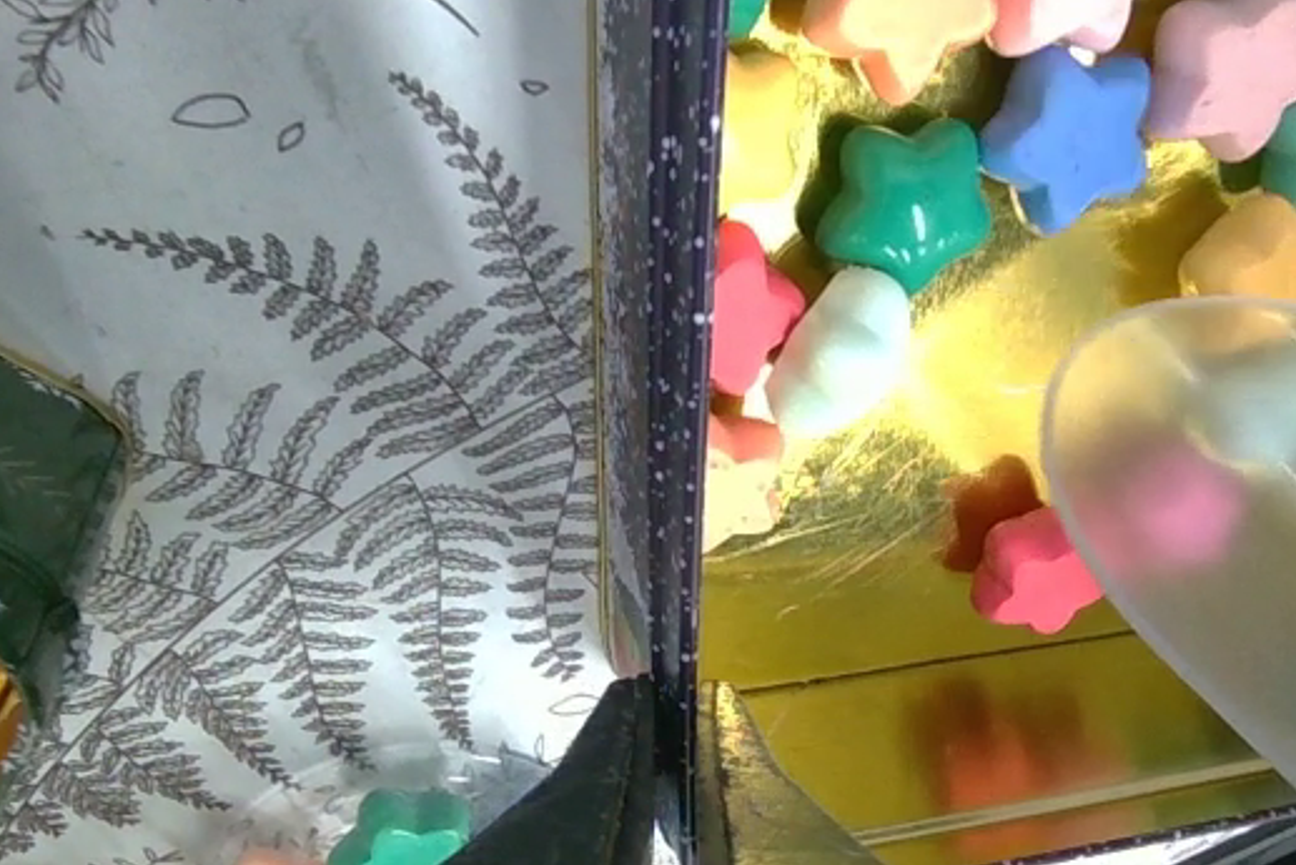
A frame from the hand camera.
Judging by the image, how wide do you think the candies is? Use inches. No need to be exact.

1

How far away from the viewer does the candies sit? Use inches. No need to be exact.

5

